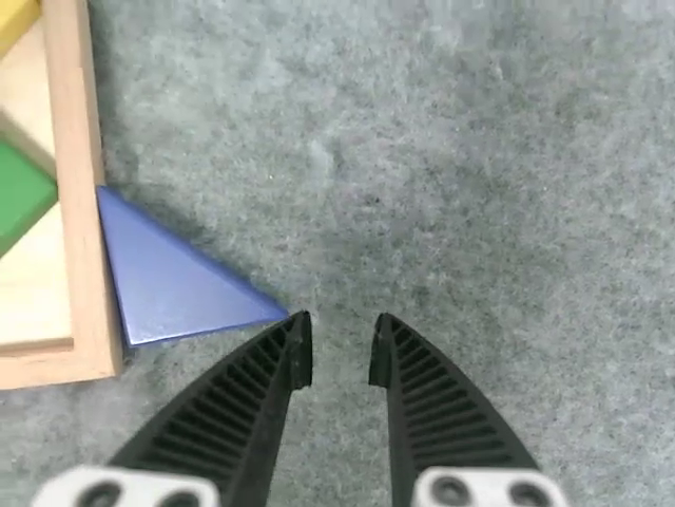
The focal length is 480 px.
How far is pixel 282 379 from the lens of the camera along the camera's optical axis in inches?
4.25

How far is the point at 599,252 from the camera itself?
162 mm

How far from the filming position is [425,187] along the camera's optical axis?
15.6 cm

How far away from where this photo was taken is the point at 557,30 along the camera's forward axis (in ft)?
0.522

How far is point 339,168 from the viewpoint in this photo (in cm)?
15.4

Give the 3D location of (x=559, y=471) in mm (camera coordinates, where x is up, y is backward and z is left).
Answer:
(-74, -160, -76)

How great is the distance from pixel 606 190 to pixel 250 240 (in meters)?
0.120

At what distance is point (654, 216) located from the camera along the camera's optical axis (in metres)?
0.164

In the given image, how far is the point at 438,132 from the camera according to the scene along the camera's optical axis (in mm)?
156

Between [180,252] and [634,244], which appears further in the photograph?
[634,244]

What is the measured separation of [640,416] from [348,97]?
146 mm

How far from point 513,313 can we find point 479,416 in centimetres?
6.9

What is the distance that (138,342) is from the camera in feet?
0.460

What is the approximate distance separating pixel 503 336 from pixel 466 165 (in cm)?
5.8

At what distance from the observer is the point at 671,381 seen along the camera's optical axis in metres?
0.166

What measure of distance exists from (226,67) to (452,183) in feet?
0.267

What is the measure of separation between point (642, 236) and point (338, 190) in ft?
0.346

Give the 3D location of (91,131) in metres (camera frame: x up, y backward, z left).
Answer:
(0.034, -0.141, 0.070)

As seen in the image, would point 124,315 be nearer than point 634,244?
Yes

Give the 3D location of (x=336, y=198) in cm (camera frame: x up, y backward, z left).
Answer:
(1.6, -15.4, -0.2)
